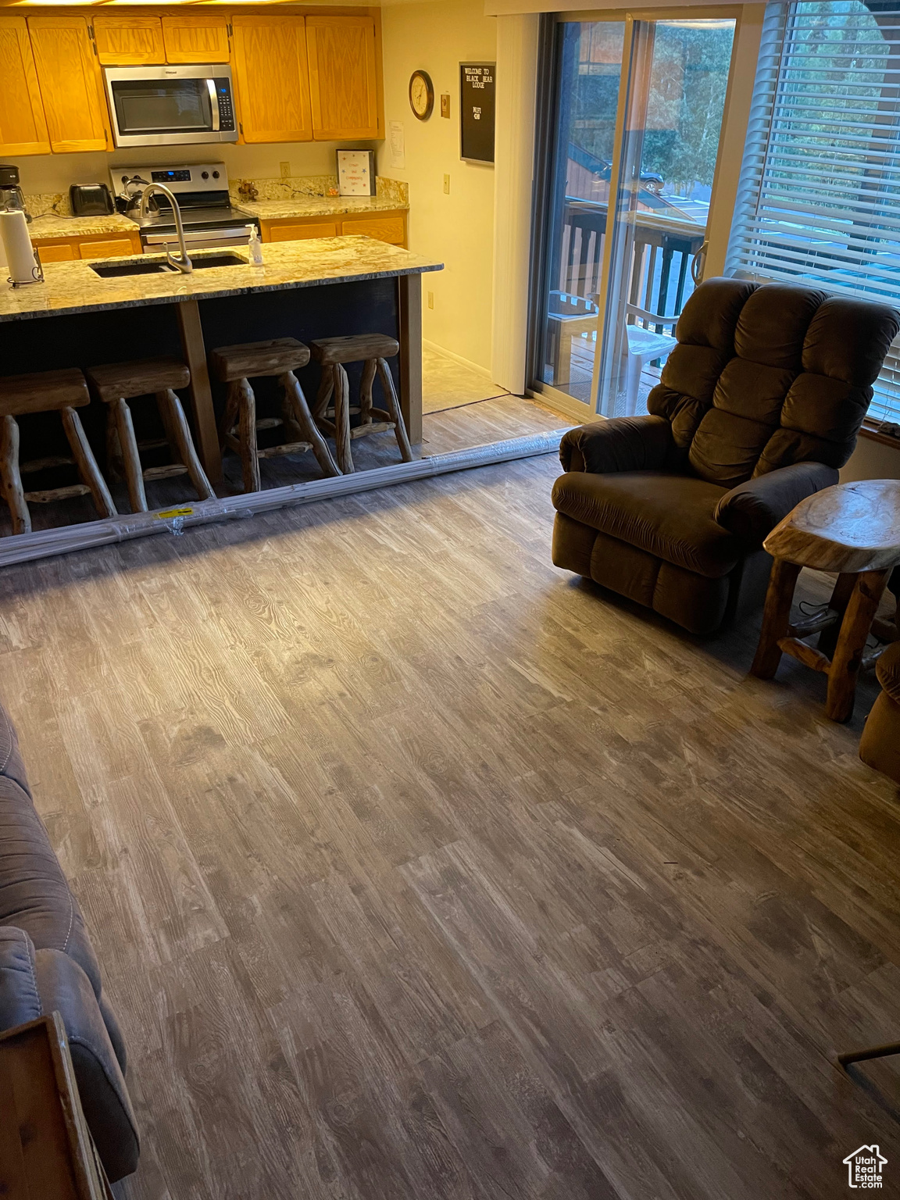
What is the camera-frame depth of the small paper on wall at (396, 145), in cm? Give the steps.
Edges: (395, 121), (397, 168)
Actual size across the view: about 34.0 cm
Apparent size = sqrt((397 - 395)^2 + (168 - 121)^2) = 47 px
Focal length: about 880 px
Depth = focal length * actual size / apparent size = 880 * 34.0 / 47 = 636.6 cm
